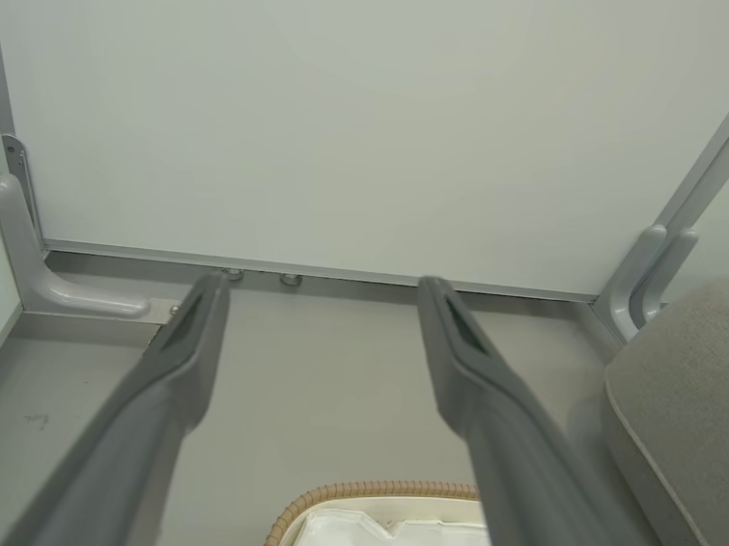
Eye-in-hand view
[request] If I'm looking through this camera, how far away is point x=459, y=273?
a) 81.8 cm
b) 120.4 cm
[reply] a) 81.8 cm
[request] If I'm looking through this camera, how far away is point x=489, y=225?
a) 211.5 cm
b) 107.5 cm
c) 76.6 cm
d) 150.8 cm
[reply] c) 76.6 cm
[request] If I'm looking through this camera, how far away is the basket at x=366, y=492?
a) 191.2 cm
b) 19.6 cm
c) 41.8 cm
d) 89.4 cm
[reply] c) 41.8 cm
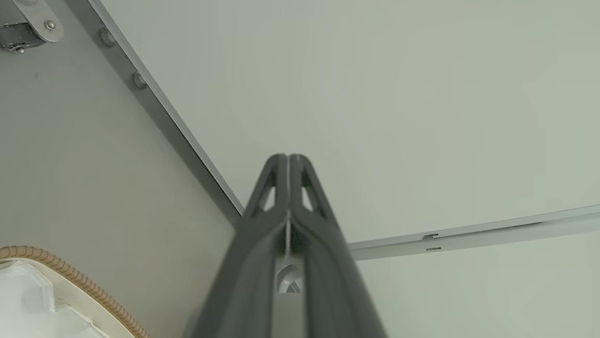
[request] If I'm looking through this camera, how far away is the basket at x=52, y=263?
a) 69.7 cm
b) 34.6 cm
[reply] b) 34.6 cm
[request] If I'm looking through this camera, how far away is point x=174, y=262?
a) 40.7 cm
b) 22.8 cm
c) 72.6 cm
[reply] c) 72.6 cm
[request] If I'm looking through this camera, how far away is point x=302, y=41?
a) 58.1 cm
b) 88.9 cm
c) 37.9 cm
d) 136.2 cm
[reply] a) 58.1 cm
